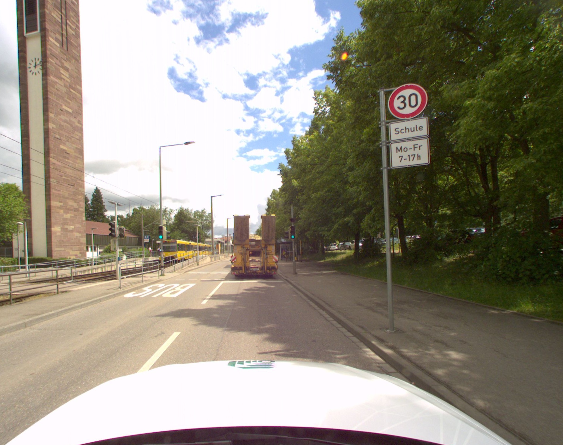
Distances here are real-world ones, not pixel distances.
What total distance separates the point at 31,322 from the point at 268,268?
1093 centimetres

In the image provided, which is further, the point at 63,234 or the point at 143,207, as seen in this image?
the point at 143,207

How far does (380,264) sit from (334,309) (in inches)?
512

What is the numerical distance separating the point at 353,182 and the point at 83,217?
3590cm

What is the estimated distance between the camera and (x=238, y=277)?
53.1ft

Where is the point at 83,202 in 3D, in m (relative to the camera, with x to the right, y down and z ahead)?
(-25.82, -2.61, 35.36)

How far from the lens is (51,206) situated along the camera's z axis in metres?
30.7

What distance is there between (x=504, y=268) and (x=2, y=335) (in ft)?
44.3

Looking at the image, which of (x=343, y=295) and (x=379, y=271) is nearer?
(x=343, y=295)

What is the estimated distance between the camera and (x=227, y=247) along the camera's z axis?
70318mm

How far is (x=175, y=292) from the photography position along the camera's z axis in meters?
10.2

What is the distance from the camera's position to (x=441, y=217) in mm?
14072

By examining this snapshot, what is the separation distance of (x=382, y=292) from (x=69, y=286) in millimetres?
13190

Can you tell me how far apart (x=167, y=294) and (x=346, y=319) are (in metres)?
6.52

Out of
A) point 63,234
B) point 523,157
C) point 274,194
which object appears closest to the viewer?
point 523,157

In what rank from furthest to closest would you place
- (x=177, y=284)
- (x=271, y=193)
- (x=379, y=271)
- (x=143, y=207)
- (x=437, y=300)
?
(x=143, y=207) → (x=271, y=193) → (x=379, y=271) → (x=177, y=284) → (x=437, y=300)

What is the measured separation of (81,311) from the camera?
6842 mm

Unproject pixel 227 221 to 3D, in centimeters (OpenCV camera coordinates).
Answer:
(-1371, -23, 7098)

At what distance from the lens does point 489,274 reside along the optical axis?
33.4 ft

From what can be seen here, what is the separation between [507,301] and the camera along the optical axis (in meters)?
7.03

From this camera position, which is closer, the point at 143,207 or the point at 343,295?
the point at 343,295

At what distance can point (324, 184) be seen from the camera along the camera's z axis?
59.6 feet

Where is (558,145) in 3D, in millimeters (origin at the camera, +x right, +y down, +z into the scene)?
(4975, -1347, 6103)
